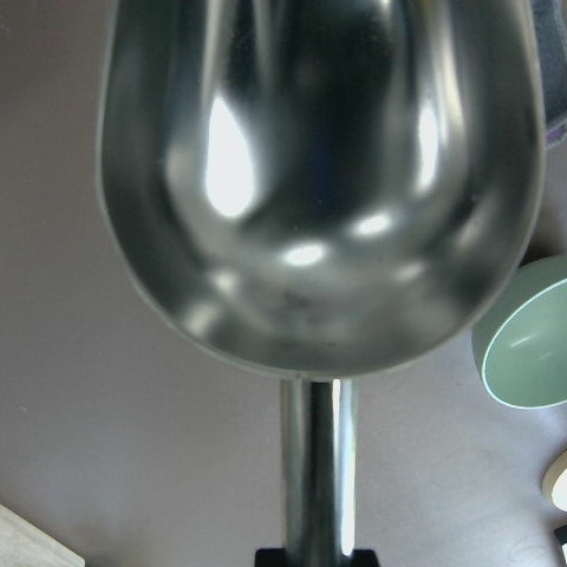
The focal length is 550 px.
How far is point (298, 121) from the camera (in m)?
0.12
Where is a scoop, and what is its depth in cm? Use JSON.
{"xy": [323, 165], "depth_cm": 12.1}
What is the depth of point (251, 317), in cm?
12.4
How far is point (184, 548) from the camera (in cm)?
56.4
